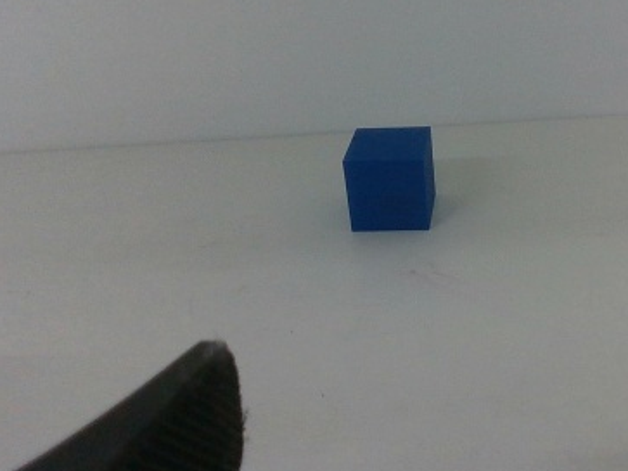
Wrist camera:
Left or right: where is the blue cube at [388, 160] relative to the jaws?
Hmm, left.
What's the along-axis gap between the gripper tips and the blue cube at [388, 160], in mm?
Looks like 344 millimetres.
